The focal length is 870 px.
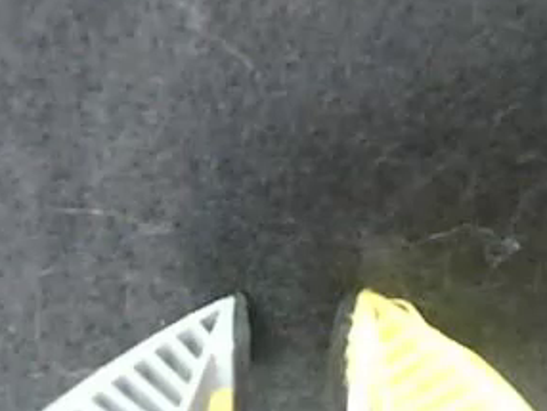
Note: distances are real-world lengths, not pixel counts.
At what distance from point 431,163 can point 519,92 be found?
0.052 feet

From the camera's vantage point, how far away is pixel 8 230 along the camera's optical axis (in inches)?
5.37

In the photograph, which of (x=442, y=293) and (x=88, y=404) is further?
(x=442, y=293)

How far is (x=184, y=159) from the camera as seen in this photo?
0.419 ft

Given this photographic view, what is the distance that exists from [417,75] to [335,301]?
0.04 metres

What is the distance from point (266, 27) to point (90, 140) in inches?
1.25

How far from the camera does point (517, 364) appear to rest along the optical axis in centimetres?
14.0

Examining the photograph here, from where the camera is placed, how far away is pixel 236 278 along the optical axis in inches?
5.42

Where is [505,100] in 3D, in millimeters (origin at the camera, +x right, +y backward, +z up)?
(32, -119, 15)

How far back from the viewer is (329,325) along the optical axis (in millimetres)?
140

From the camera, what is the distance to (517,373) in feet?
0.46

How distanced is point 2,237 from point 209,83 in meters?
0.04

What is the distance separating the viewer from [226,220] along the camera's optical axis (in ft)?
0.43

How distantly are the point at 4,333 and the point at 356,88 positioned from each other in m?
0.07

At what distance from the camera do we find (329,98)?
121mm

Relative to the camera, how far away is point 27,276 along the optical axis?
0.461 feet

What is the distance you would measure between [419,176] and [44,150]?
0.182ft

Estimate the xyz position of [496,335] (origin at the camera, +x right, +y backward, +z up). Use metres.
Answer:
(0.035, -0.138, -0.020)

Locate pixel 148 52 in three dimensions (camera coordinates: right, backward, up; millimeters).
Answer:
(-17, -120, 21)

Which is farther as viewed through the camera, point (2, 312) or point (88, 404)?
point (2, 312)
